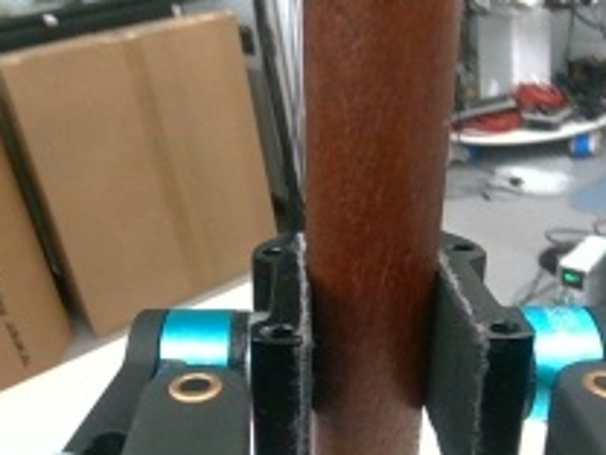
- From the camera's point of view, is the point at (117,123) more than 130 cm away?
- yes
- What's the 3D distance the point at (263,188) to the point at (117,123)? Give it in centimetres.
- approx. 62 cm
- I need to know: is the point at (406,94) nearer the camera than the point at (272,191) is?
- yes
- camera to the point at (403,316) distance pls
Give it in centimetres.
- approx. 9 cm
